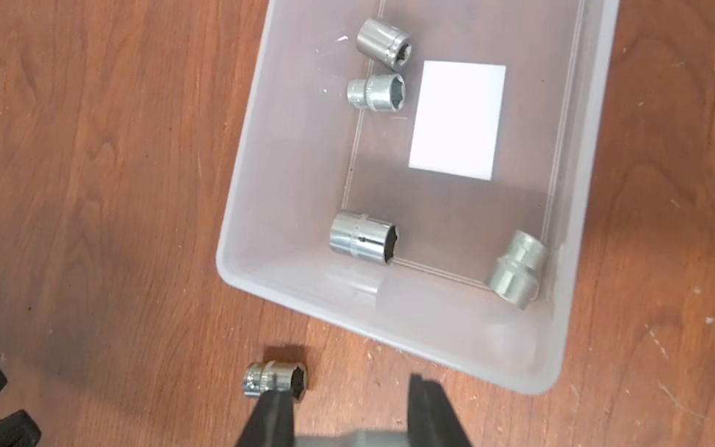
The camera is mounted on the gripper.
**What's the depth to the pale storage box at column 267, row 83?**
Roughly 7 inches.

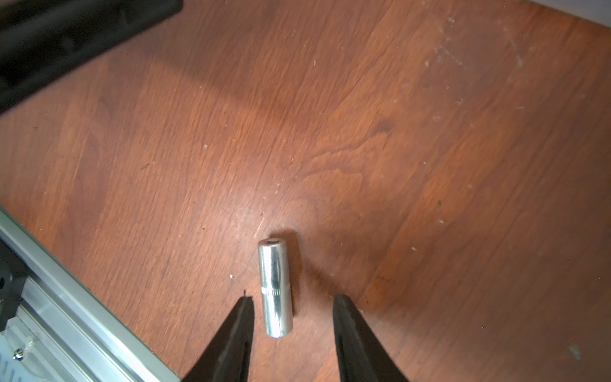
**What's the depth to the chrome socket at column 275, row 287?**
Roughly 5 inches.

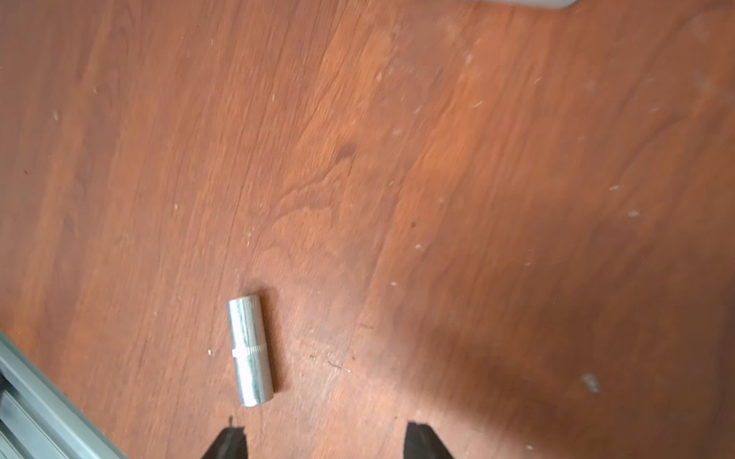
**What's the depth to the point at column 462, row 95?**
Roughly 6 inches.

